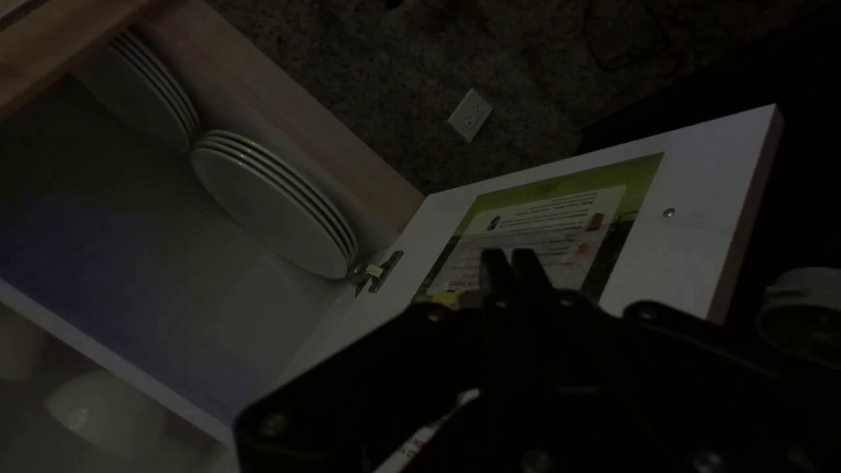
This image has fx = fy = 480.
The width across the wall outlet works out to 7.0 centimetres.
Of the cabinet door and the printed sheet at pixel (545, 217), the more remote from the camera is the printed sheet.
